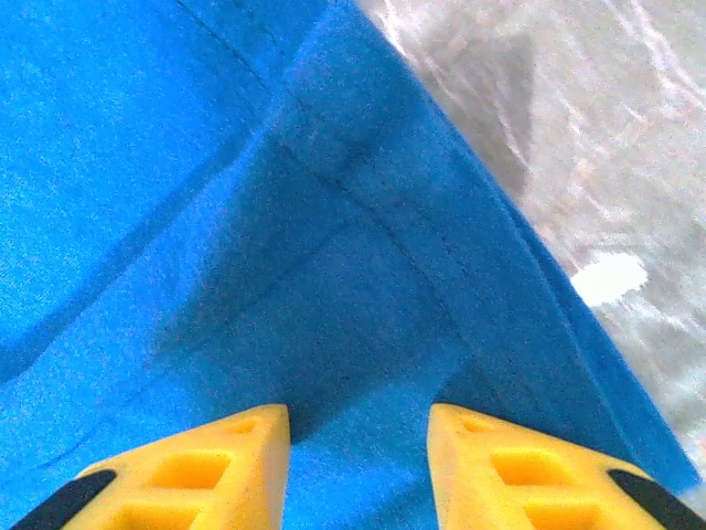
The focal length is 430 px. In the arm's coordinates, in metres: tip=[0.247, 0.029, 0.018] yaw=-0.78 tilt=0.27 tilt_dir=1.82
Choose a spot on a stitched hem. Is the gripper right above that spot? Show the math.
Stitched hem: pixel (463, 265)
Spot straight below the gripper: (362, 413)
Gap right in the image ≈ 0.019 m
Gap up in the image ≈ 0.035 m
Image right, in the arm's axes = (cos(yaw), sin(yaw)) = (cos(-0.78), sin(-0.78)) = (0.711, -0.703)
Image up, in the arm's axes = (-sin(yaw), cos(yaw)) = (0.703, 0.711)
Move = gap right × image right + gap up × image up = 0.019 × (0.711, -0.703) + 0.035 × (0.703, 0.711) = (0.038, 0.012) m
Goal = tip + move = (0.247, 0.029) + (0.038, 0.012) = (0.285, 0.041) m
Distance to move = √(0.038² + 0.012²) = 0.040 m
Lined up (within 0.02 m)? 0.040 ≥ 0.02, so no
